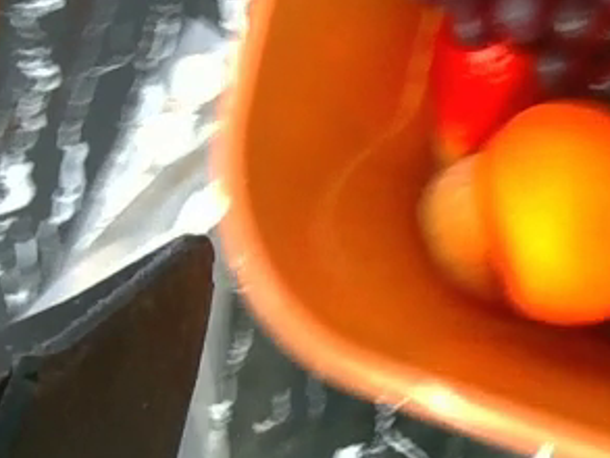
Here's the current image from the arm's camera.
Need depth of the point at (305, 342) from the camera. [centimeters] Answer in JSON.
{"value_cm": 25.6}
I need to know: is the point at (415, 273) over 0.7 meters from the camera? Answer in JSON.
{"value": false}
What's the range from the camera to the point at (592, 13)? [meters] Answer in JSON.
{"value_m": 0.270}
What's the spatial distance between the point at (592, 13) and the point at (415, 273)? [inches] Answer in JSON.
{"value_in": 4.9}
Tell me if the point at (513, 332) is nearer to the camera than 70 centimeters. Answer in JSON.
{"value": true}
